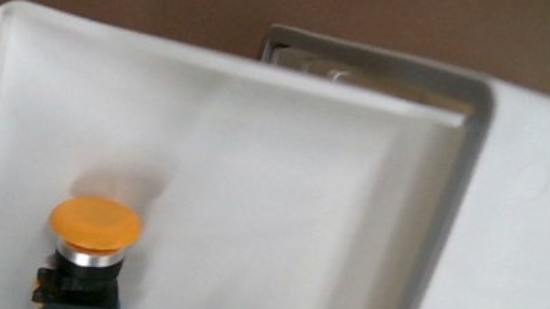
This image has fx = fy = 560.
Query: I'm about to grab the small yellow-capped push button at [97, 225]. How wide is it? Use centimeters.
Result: 4
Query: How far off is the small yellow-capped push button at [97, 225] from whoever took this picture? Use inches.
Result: 10
